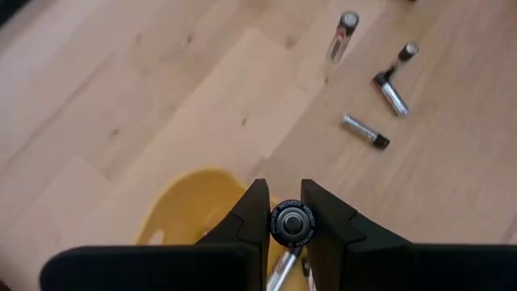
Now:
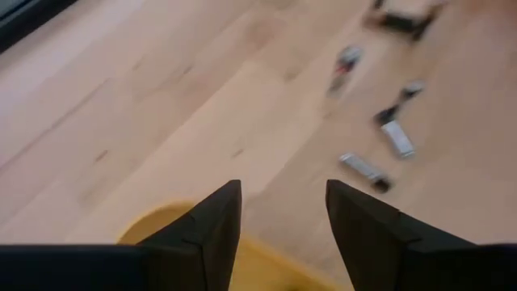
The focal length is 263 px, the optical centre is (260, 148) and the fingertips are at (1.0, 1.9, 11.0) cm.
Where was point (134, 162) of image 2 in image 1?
[149, 135]
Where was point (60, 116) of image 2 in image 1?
[68, 96]
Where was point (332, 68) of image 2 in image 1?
[335, 32]
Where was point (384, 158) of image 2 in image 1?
[380, 119]
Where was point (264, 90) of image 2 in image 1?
[266, 58]
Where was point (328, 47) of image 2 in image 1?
[326, 10]
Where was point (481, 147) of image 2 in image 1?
[470, 104]
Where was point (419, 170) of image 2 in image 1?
[414, 127]
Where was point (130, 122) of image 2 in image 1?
[139, 96]
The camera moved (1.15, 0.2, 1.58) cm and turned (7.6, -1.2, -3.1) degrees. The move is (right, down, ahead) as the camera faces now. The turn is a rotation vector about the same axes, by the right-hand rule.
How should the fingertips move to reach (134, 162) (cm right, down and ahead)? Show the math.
Same point in image 1: (149, 135)
Lens distortion: small
With the camera's turn undone = (149, 135) rotated by (-7.6, 1.2, 3.1) degrees = (155, 164)
Parallax in x = 155 - 134 = 21 px
Pixels from centre = 155 - 260 = -105 px
Depth = (focal length * move right - pixels from centre * move ahead) / parallax = (263 * 1.15 - (-105) * 1.58) / 21 = (302.45 - (-165.9)) / 21 = 468.35 / 21 = 22.3 cm
Right of the camera = (x - centre x) * depth / focal length = (134 - 260) * 22.3 / 263 = -10.7 cm
Down from the camera = (y - centre y) * depth / focal length = (162 - 148) * 22.3 / 263 = 1.2 cm
Offset = (right, down, depth) - fingertips = (-10.7, 1.2, 22.3) - (1.0, 1.9, 11.0) = (-11.7, -0.7, 11.3) cm
Between the fingers? no
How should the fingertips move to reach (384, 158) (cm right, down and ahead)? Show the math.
Same point in image 1: (380, 119)
Lens distortion: small
With the camera's turn undone = (380, 119) rotated by (-7.6, 1.2, 3.1) degrees = (387, 161)
Parallax in x = 387 - 384 = 3 px, too small to triangulate
Depth: about 21.8 cm
Right of the camera = (x - centre x) * depth / focal length = (384 - 260) * 21.8 / 263 = 10.3 cm
Down from the camera = (y - centre y) * depth / focal length = (158 - 148) * 21.8 / 263 = 0.8 cm
Offset = (right, down, depth) - fingertips = (10.3, 0.8, 21.8) - (1.0, 1.9, 11.0) = (9.3, -1.1, 10.8) cm
Between the fingers? no
